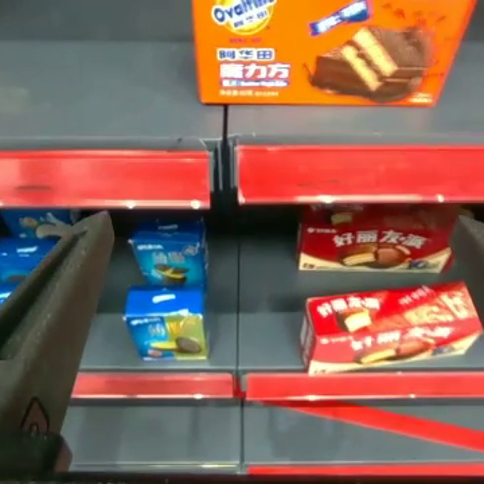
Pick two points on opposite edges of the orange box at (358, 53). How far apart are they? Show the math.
Real size ≈ 17.4 cm
Endpoints: (195, 53), (456, 53)
Size in pixels = 456 − 195 = 261 px
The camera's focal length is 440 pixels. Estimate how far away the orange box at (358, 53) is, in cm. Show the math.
Depth = focal length × real size / size in pixels = 440 × 17.4 / 261 = 29.3 cm
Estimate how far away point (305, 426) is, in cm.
95.1
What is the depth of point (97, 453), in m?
0.863
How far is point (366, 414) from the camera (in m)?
0.959
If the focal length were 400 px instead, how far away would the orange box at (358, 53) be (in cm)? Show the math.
Depth = focal length × real size / size in pixels = 400 × 17.4 / 261 = 26.7 cm
